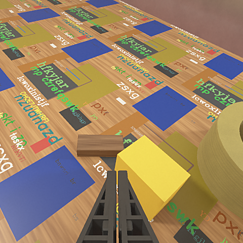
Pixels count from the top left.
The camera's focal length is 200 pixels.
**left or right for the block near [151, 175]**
Right.

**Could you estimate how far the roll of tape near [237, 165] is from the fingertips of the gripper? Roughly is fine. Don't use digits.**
Eleven centimetres.

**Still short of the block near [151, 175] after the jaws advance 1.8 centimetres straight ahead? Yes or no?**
Yes.

